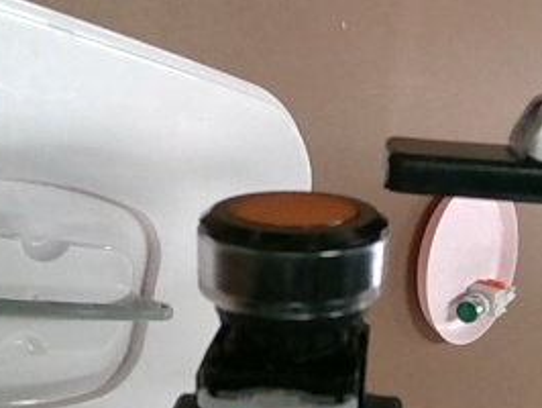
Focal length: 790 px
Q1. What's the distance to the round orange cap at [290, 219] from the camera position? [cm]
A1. 14.0

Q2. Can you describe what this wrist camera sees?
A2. A round push-button-like part with a silver rim and a black body stands in the foreground. Behind it are a white plastic tray on the left and, on the right, a pink oval dish with a small white part in it, all on a brown surface. Dark and grey bars, possibly parts of the gripper, reach in from the two sides.

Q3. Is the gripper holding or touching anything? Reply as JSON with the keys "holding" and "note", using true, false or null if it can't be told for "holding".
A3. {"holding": null, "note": "A round part on a black body is in the foreground between two bars, but no clear grip or contact can be seen."}

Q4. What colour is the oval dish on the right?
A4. The oval dish is pink.

